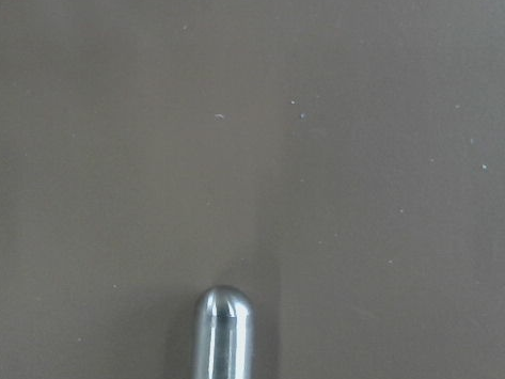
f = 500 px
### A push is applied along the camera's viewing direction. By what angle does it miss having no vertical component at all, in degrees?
88 deg

